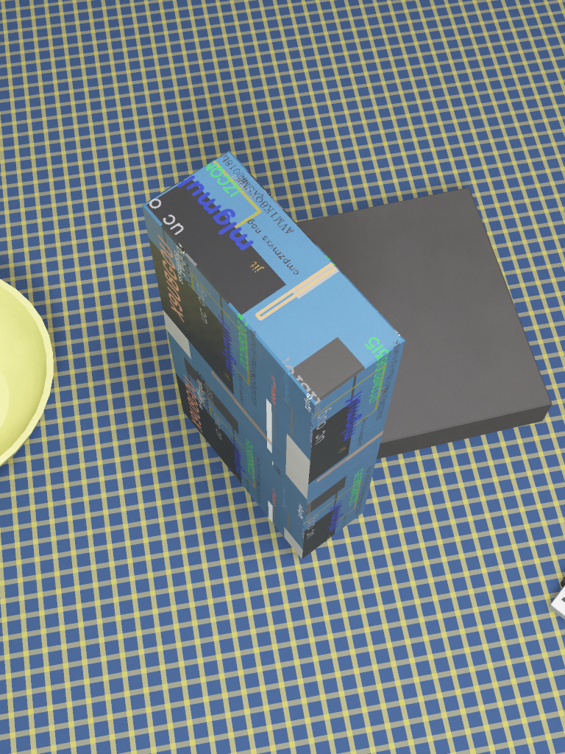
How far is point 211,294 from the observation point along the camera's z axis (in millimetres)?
344

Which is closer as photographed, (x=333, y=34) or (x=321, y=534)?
(x=321, y=534)

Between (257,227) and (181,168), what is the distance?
0.768ft

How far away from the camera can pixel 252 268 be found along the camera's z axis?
0.34 m

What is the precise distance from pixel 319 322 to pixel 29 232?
26.7cm

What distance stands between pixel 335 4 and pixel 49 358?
0.932 ft

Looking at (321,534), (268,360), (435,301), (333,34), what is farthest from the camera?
(333,34)

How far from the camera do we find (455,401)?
48.7 centimetres

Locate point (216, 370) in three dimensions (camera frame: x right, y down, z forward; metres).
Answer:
(-0.025, -0.003, 0.400)

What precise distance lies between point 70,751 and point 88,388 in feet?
0.54

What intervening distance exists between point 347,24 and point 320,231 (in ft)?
0.51

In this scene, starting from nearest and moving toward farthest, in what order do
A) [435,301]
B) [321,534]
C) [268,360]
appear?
[268,360] → [321,534] → [435,301]

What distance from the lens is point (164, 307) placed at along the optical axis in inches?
16.19

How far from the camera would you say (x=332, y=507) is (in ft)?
1.44

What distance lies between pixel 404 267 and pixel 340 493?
0.451ft

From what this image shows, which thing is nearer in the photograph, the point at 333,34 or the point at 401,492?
the point at 401,492

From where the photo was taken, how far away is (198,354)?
0.41m

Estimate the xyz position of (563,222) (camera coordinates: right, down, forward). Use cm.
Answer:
(14.6, -8.0, 55.4)

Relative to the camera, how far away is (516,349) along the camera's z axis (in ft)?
1.64

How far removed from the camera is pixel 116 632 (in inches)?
18.24

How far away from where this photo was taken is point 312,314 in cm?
33.3

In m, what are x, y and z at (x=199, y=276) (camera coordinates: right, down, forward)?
(-0.027, -0.032, 0.344)

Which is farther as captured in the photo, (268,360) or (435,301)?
(435,301)
